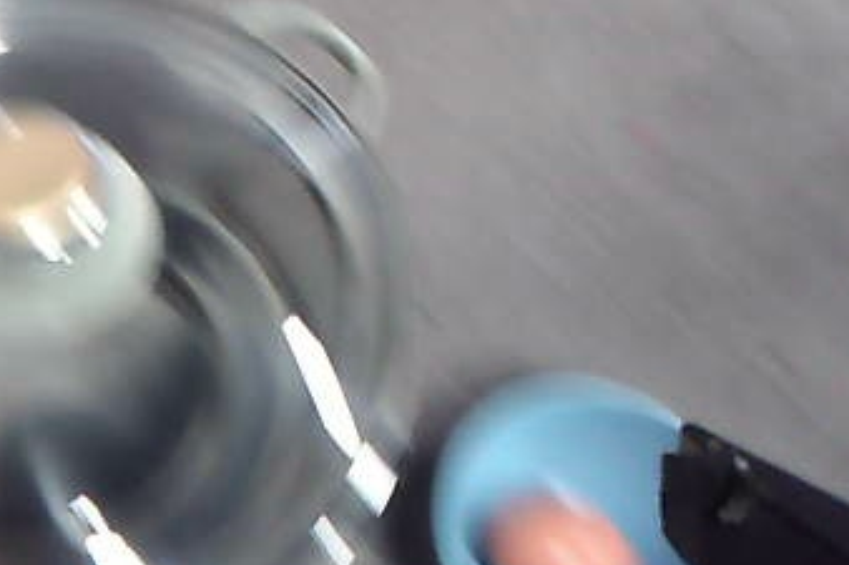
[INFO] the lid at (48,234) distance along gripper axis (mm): 171
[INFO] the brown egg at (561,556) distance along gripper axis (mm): 234
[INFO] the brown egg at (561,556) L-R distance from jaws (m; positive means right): 0.100
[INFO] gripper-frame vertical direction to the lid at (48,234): down
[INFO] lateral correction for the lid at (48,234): left
